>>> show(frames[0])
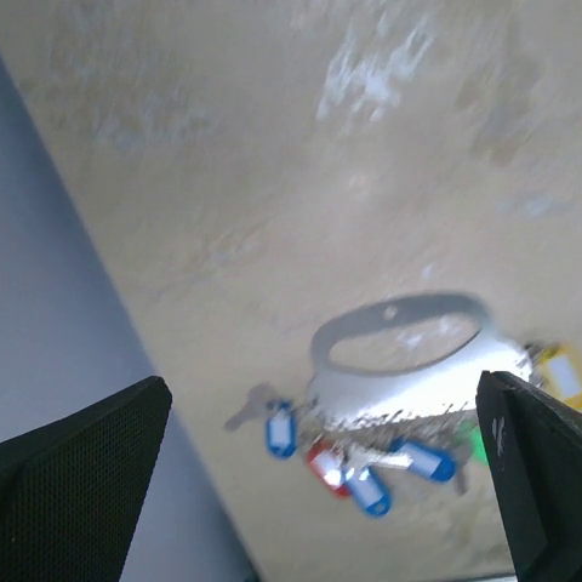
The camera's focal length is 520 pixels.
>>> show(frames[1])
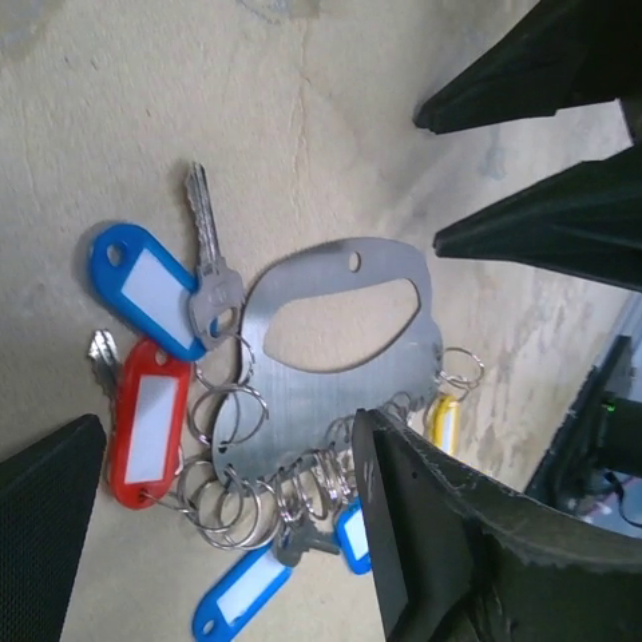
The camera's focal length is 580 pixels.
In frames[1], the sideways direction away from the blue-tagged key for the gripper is right.
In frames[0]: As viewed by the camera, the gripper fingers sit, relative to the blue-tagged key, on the left.
